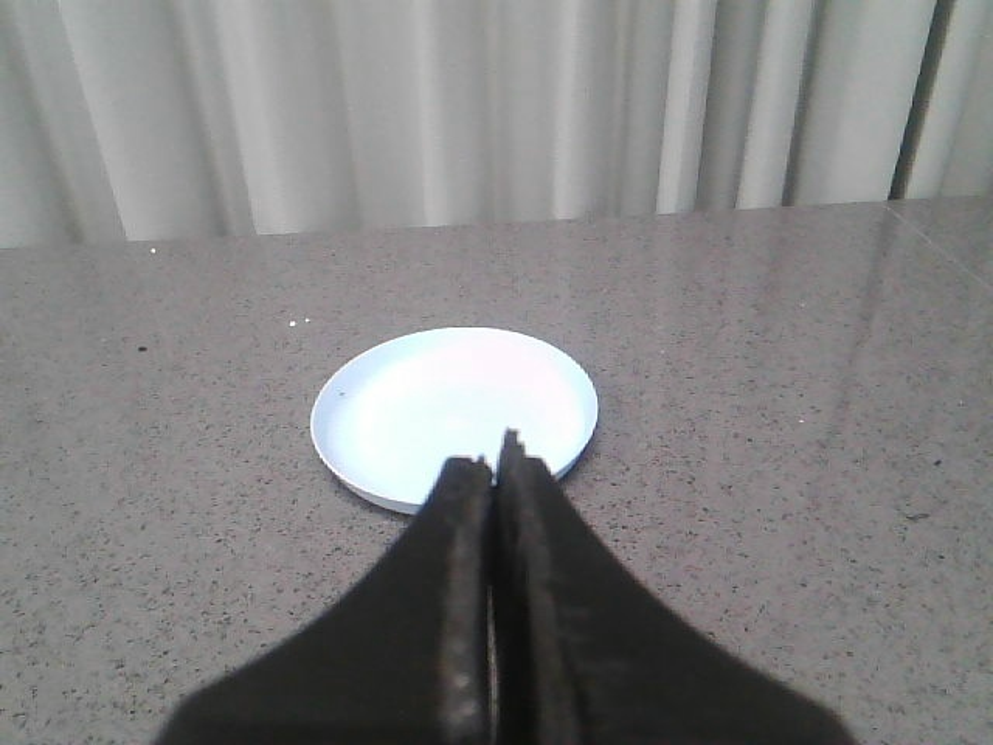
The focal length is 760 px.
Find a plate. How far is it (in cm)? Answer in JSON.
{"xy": [436, 395], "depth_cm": 53.4}
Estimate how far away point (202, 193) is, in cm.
77.1
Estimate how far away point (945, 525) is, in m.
0.414
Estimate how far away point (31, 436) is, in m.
0.510
